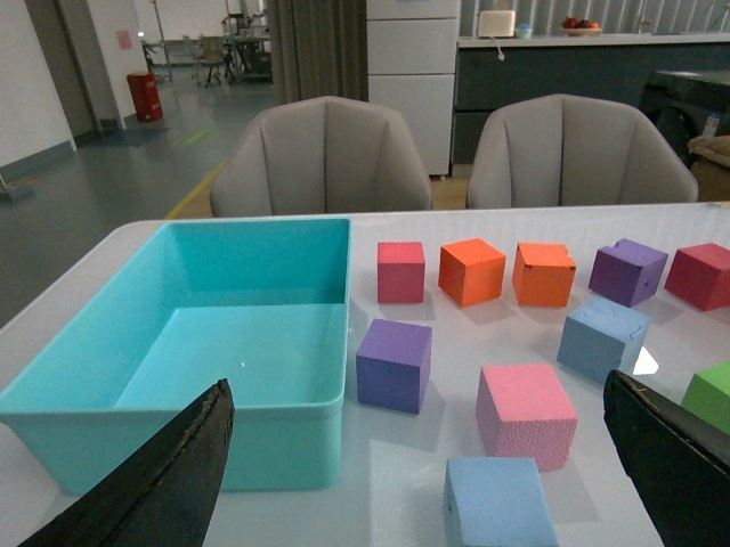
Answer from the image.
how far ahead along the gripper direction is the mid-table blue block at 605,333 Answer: Approx. 0.264 meters.
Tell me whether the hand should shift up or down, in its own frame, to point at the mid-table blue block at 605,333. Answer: Move down.
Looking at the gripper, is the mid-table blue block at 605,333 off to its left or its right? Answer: Looks like right.
